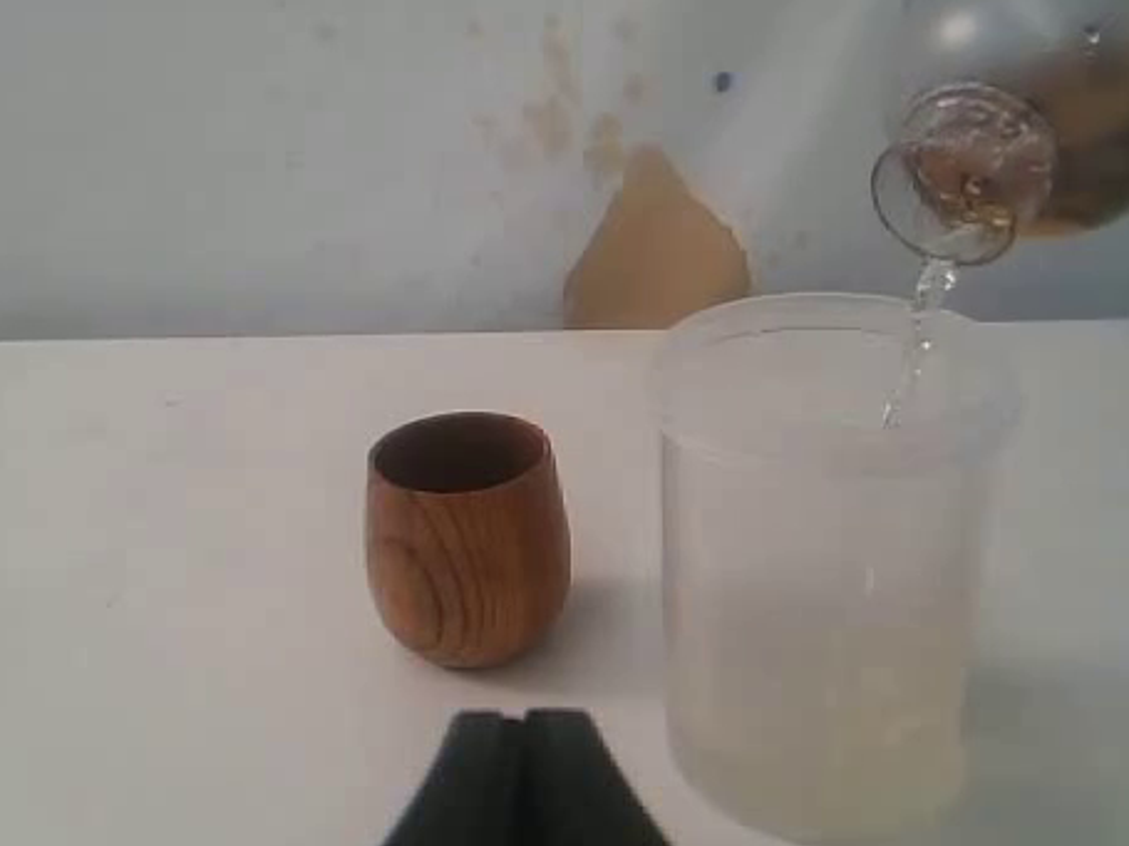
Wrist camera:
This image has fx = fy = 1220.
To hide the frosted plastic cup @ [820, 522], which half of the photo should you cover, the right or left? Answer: Right.
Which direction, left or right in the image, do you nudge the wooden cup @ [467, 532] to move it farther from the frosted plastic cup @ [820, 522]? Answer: Left.
